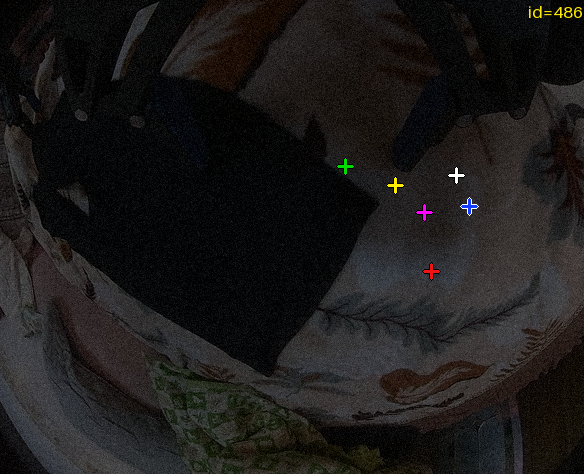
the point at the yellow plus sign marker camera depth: 0.115 m
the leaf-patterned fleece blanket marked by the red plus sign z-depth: 0.131 m
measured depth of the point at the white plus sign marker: 0.098 m
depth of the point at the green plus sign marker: 0.120 m
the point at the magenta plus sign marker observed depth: 0.116 m
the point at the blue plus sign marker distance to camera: 0.102 m
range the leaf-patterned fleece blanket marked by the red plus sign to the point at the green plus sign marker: 0.089 m
